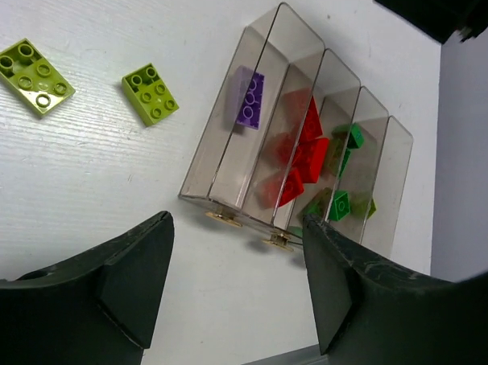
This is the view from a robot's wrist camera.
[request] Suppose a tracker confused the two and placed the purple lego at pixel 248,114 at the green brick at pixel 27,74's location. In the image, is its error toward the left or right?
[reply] left
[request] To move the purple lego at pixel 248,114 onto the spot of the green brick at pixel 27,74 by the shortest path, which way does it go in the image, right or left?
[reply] left
